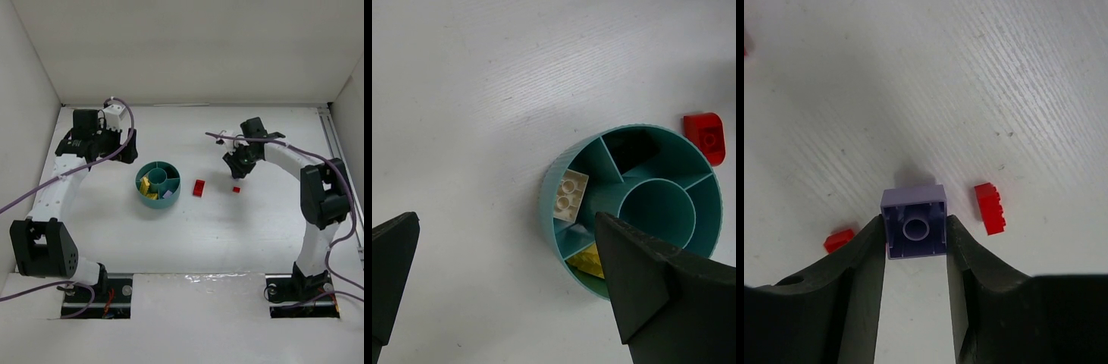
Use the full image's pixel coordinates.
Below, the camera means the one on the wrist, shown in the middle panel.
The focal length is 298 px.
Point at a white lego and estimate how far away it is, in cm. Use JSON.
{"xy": [570, 195], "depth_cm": 28.4}
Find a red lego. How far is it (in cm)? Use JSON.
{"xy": [705, 137], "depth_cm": 32.3}
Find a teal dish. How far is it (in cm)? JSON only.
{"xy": [546, 199], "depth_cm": 26.1}
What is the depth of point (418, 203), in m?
0.313
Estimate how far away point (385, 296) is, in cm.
11.3
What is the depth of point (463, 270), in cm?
32.1
